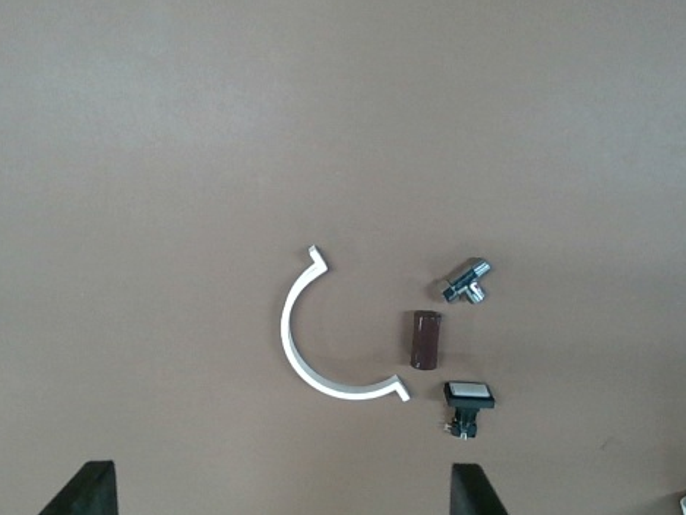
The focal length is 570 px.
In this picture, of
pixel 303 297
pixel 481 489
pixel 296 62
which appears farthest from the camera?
pixel 303 297

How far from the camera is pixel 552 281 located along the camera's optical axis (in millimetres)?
630

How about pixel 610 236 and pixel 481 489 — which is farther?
pixel 610 236

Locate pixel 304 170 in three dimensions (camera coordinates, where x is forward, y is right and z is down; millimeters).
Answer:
(608, -41, -92)

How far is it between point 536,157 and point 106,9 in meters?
0.472

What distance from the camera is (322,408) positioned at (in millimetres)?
651

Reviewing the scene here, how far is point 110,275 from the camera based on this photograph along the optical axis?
0.624 metres

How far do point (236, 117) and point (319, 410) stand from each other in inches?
13.37

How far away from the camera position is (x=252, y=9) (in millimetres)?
583

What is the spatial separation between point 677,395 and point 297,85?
54.9 centimetres

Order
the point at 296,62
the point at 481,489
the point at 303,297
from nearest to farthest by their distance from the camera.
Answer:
1. the point at 481,489
2. the point at 296,62
3. the point at 303,297

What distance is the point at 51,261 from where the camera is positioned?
0.621 metres

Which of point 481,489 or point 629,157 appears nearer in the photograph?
point 481,489

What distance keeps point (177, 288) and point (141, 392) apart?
134 mm

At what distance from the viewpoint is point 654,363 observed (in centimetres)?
64.7

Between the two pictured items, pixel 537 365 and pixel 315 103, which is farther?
pixel 537 365

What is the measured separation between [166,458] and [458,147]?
1.610 feet

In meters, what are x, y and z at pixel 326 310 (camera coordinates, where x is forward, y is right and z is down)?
(0.633, -0.019, 0.060)

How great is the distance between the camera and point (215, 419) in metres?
0.652

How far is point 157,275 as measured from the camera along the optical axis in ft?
2.050

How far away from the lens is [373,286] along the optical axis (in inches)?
24.76

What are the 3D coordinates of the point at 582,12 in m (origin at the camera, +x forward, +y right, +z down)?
(0.586, 0.240, -0.246)

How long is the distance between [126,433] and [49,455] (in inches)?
4.04
